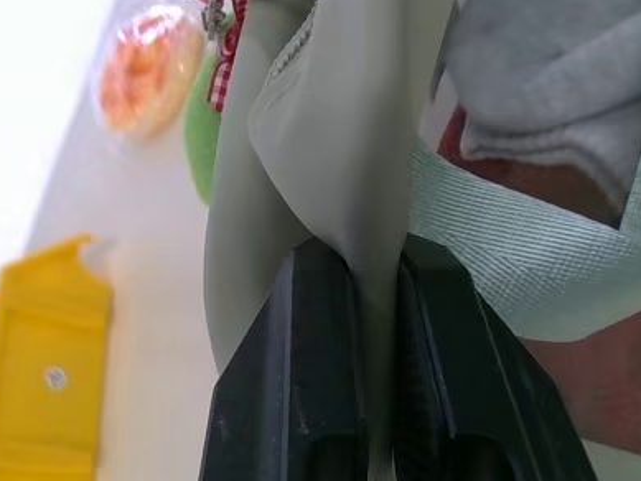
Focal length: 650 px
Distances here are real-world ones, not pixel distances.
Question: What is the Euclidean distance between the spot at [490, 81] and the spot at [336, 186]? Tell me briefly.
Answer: Just about 9.1 cm.

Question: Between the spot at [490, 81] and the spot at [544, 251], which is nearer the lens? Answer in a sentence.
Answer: The spot at [544, 251] is closer to the camera.

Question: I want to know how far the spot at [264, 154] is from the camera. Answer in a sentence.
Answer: It's roughly 9.1 cm from the lens.

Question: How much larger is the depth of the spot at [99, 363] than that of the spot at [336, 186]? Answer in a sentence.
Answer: My estimate is 33.2 cm.

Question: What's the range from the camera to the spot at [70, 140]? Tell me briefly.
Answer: Around 58.4 cm.

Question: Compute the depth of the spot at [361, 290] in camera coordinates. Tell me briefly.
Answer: 7.9 cm from the camera.

